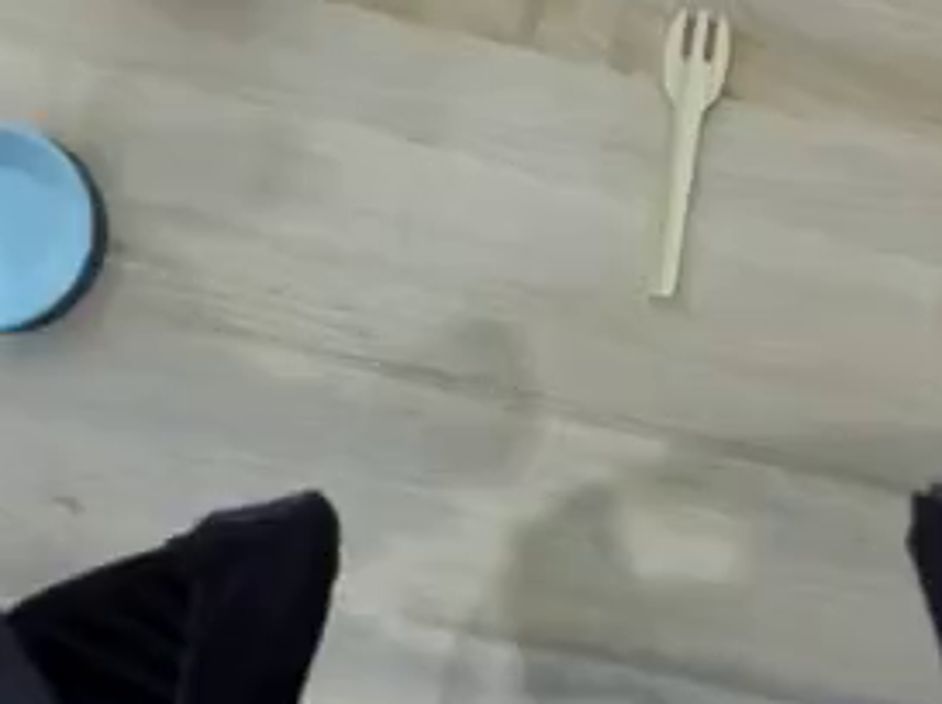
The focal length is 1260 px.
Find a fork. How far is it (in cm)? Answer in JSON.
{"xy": [688, 139], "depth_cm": 48.9}
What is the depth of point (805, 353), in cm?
49.2
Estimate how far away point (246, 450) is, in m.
0.484
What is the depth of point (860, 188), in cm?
49.5
